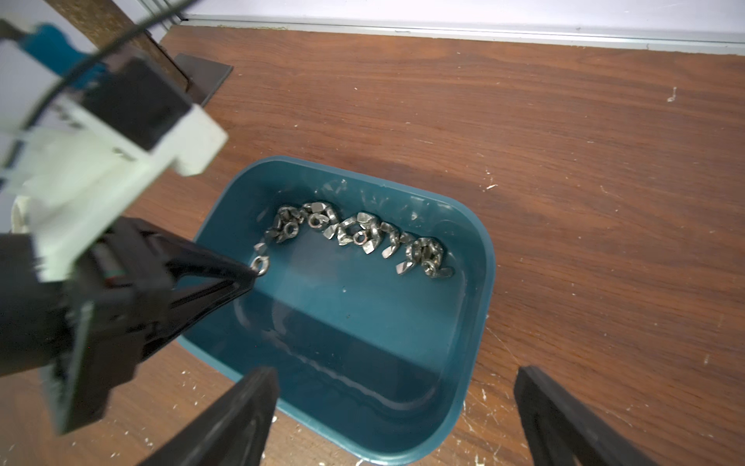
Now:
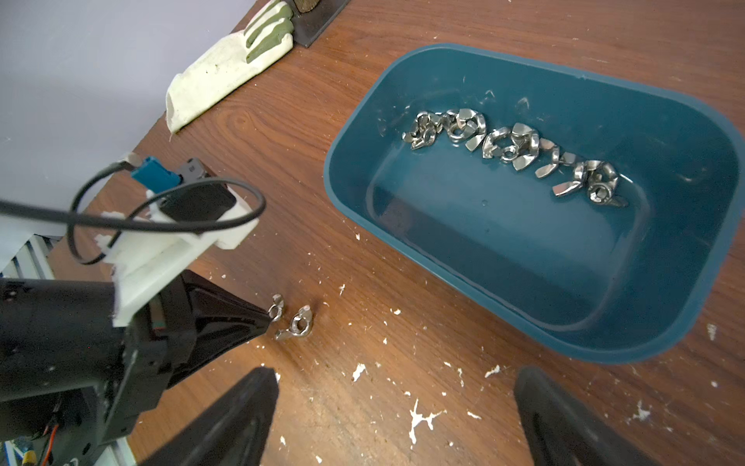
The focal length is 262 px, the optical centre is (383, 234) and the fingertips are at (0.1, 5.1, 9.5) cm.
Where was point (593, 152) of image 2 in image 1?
[422, 230]
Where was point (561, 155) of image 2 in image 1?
[400, 235]
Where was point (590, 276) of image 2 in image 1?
[431, 345]
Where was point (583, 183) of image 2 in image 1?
[417, 260]
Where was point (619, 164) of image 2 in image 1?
[442, 239]
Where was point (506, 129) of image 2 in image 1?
[353, 218]
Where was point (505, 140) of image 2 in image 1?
[355, 226]
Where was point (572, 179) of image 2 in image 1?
[409, 257]
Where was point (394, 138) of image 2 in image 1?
[260, 235]
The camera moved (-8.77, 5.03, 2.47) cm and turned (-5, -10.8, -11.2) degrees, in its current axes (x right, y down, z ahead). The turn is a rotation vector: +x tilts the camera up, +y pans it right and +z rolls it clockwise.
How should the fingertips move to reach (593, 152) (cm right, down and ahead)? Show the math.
In image 1: (422, 230)
Lens distortion: small
Without the rotation = (422, 230) rotated by (5, 10.8, 11.2) degrees = (477, 219)
Shift in x = 477 - 593 = -116 px
Pixels from centre = 477 - 383 = 94 px
Depth = (focal length · move right - pixels from centre · move ahead) / shift = (262 · (-8.77) - 94 · 2.47) / (-116) = (-2297.74 - 232.18) / (-116) = -2529.92 / (-116) = 21.8 cm
Right of the camera ≈ 17.5 cm
Down from the camera ≈ -6.4 cm
From the fingertips = (right, down, depth) - fingertips = (17.5, -6.4, 21.8) - (0.1, 5.1, 9.5) = (17.4, -11.5, 12.3) cm
Between the fingers? no
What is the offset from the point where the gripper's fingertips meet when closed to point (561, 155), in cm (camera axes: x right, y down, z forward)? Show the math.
In image 1: (400, 235)
Lens distortion: small
Without the rotation = (400, 235) rotated by (5, 10.8, 11.2) degrees = (452, 220)
Shift in x = 452 - 561 = -109 px
Pixels from centre = 452 - 383 = 69 px
Depth = (focal length · move right - pixels from centre · move ahead) / shift = (262 · (-8.77) - 69 · 2.47) / (-109) = (-2297.74 - 170.43) / (-109) = -2468.17 / (-109) = 22.6 cm
Right of the camera ≈ 15.3 cm
Down from the camera ≈ -6.4 cm
From the fingertips = (right, down, depth) - fingertips = (15.3, -6.4, 22.6) - (0.1, 5.1, 9.5) = (15.2, -11.5, 13.1) cm
Between the fingers? no
